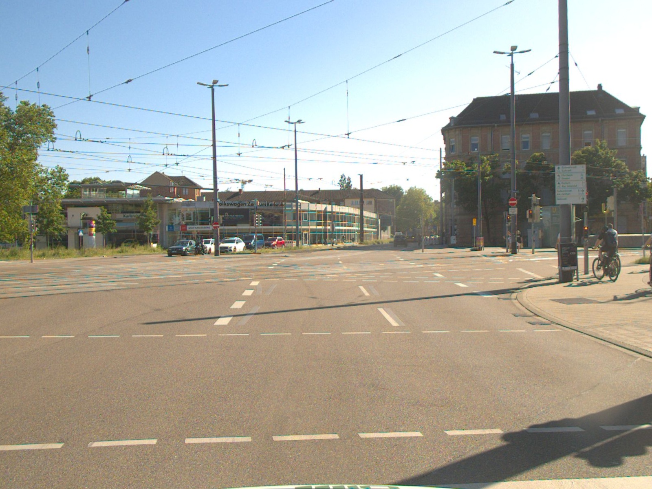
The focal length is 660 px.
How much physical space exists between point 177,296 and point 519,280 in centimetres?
1195

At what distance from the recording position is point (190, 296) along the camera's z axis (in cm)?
1748

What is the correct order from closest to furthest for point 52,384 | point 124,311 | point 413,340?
1. point 52,384
2. point 413,340
3. point 124,311

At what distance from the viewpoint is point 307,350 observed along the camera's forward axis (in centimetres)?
931

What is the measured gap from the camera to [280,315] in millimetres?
13850

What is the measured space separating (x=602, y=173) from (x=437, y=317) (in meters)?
69.9

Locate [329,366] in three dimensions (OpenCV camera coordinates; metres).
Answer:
(0.05, 1.42, 8.02)

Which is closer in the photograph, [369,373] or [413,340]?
[369,373]

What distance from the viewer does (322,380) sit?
24.0ft

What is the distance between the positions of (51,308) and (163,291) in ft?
13.8

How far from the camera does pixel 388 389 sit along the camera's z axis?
6932mm

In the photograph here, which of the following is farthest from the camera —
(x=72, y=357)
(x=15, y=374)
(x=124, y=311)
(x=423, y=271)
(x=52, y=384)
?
(x=423, y=271)

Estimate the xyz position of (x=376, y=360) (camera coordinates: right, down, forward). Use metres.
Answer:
(0.66, 1.44, 8.61)

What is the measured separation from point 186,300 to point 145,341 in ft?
22.1

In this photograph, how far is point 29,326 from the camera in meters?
11.7

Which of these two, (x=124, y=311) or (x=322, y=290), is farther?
(x=322, y=290)

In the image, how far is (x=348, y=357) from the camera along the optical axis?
343 inches

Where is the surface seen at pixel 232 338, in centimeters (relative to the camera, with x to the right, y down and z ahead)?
(-148, 142, 1042)

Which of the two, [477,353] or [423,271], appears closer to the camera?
[477,353]

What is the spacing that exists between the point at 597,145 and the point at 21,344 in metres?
78.9

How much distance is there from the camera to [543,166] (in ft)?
264

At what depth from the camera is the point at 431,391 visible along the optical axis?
22.5 feet

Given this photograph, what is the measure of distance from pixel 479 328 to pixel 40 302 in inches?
411
